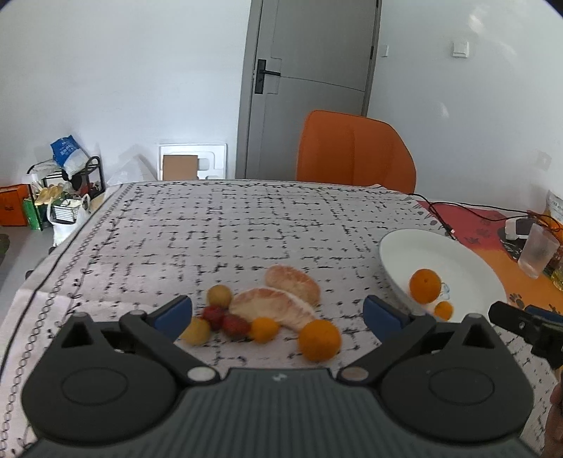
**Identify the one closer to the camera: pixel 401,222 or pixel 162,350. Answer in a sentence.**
When pixel 401,222 and pixel 162,350 are compared by distance to the camera, the closer is pixel 162,350.

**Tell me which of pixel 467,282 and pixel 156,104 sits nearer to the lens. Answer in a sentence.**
Of pixel 467,282 and pixel 156,104, the lower depth value goes to pixel 467,282.

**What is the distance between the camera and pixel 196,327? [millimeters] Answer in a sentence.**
The camera is separated from pixel 196,327 by 212 mm.

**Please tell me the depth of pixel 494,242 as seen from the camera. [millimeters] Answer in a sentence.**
Along the camera's viewing axis, pixel 494,242 is 483 mm out.

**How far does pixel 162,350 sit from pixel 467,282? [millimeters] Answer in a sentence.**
The distance separating pixel 467,282 and pixel 162,350 is roughly 407 mm.

